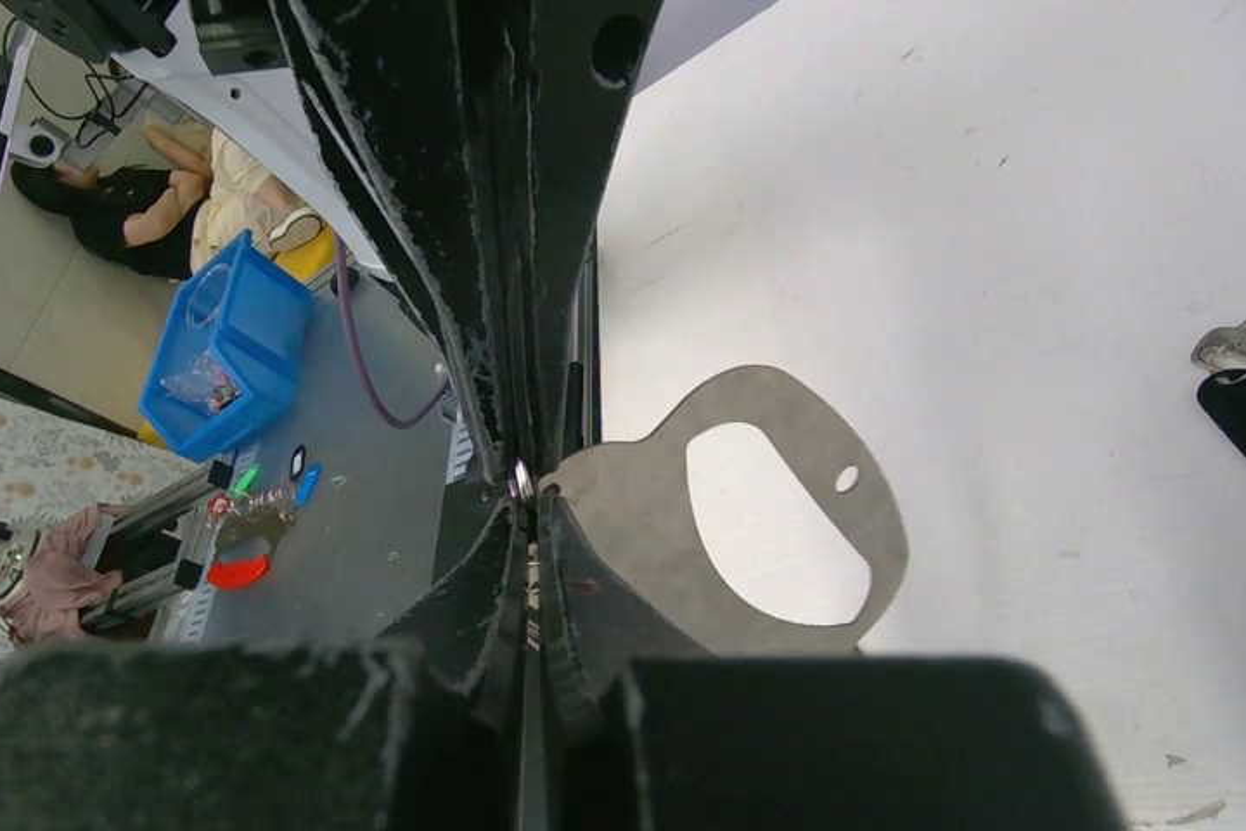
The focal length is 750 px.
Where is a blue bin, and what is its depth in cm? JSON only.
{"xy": [256, 302], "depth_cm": 87.8}
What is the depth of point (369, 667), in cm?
3.3
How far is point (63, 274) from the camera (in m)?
2.528
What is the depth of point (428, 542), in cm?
57.6
